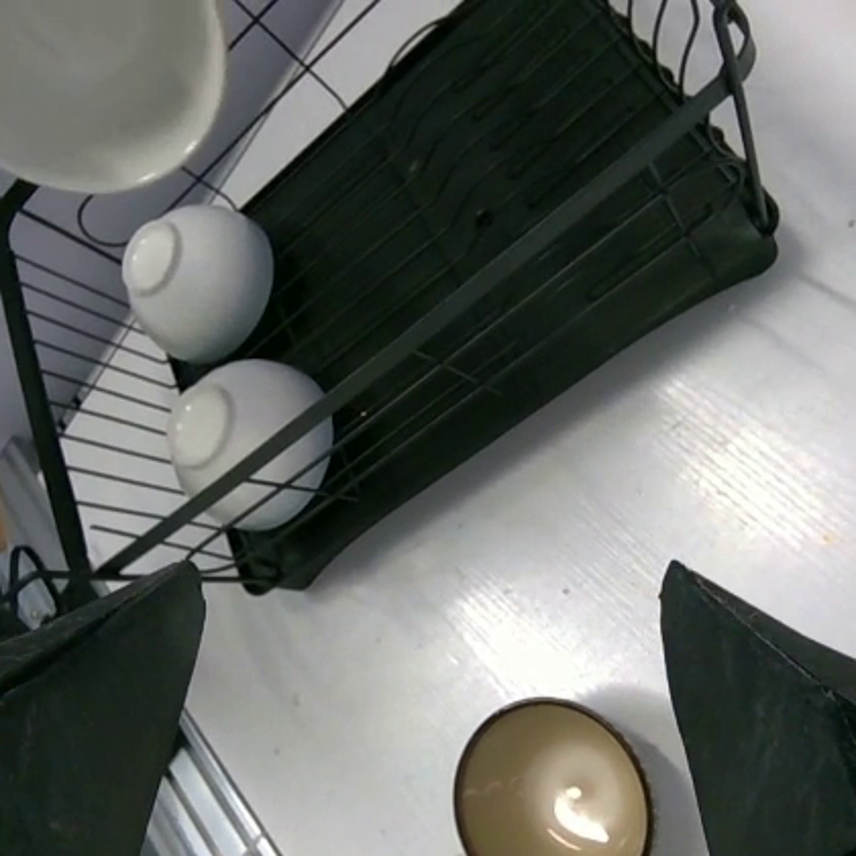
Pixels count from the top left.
fingertip-to-cream-beige bowl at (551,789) distance (inches): 14
